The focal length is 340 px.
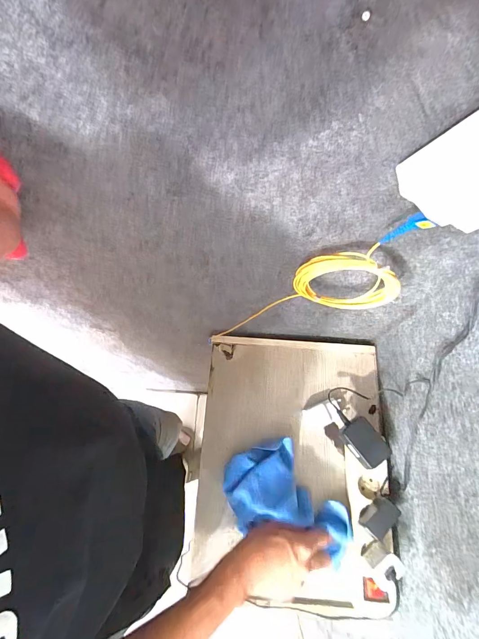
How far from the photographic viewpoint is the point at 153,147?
0.801 feet

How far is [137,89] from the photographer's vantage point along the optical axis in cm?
20.4

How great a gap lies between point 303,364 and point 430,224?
0.383 m

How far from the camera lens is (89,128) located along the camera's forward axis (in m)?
0.233

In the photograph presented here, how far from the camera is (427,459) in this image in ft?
1.387

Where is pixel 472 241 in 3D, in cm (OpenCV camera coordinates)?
(22.3, -7.5, 32.4)

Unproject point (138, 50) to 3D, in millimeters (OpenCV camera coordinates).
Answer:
(-55, -145, 183)

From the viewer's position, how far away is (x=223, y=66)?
18.7 centimetres

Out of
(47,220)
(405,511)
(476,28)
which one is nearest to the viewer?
(476,28)

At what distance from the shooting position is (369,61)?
0.180 meters

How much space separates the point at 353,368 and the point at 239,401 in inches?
8.26

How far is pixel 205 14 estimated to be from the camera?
0.164m

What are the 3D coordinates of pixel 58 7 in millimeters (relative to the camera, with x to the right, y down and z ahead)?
(-89, -154, 167)

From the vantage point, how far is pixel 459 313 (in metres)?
0.373

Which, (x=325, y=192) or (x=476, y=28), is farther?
(x=325, y=192)

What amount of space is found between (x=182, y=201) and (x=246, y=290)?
0.185 metres

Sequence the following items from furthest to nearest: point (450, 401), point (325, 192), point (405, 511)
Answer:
1. point (405, 511)
2. point (450, 401)
3. point (325, 192)

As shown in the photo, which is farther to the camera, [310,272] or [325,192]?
[310,272]

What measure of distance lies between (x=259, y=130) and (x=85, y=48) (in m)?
0.107

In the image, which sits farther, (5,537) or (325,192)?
(325,192)

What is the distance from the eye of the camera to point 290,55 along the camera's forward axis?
17.9 cm

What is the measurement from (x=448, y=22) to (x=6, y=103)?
0.839 feet

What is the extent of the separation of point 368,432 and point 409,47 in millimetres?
462
